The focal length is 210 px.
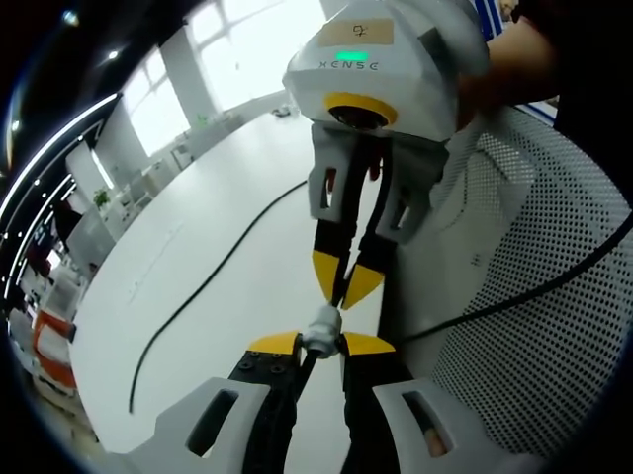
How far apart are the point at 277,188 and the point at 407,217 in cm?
44.9

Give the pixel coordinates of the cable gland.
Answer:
(322,325)

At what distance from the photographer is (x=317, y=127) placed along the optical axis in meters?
0.120

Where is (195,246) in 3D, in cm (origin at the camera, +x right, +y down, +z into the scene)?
(-29.5, 1.7, 43.6)

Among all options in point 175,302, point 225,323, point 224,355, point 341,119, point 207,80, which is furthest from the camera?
point 207,80

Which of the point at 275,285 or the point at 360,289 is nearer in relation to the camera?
the point at 360,289

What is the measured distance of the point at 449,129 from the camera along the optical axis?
0.208 ft

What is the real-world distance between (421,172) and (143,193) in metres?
2.996

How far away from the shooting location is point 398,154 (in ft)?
0.338

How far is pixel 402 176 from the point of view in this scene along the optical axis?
4.20 inches

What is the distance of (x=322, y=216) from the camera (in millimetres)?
139

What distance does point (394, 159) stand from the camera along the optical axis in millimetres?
105

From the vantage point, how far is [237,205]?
50.9cm

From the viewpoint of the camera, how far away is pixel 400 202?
0.370 feet

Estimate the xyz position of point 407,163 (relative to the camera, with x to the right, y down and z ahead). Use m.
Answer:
(0.049, -0.042, 0.102)

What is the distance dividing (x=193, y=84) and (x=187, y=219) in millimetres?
2649

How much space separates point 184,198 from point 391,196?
82.4 centimetres
